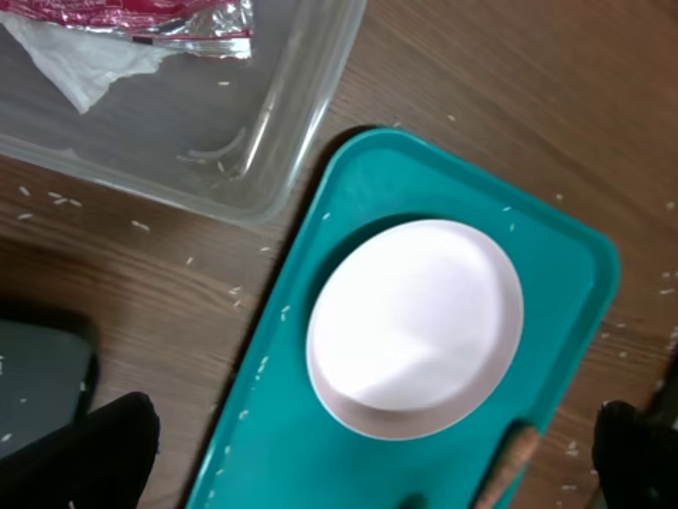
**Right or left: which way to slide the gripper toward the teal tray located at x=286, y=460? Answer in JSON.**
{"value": "left"}

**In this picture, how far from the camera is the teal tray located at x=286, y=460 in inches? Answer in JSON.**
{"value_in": 14.8}

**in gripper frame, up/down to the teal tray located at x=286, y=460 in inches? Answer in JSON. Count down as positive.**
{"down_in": 9.6}

